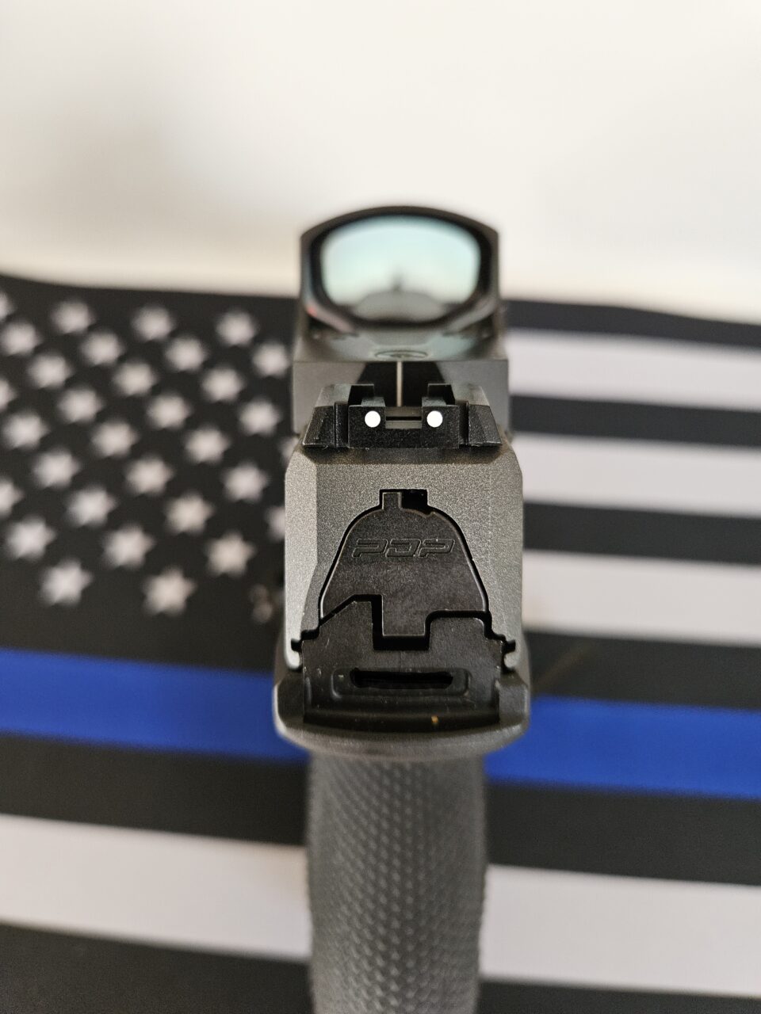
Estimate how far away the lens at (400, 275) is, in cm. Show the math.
Edges: (320, 268), (480, 268)
True size ~ 2.5 cm
Apparent size = 480 - 320 = 160 px
Focal length ~ 670 px
Distance = focal length * true size / apparent size = 670 * 2.5 / 160 = 10.5 cm
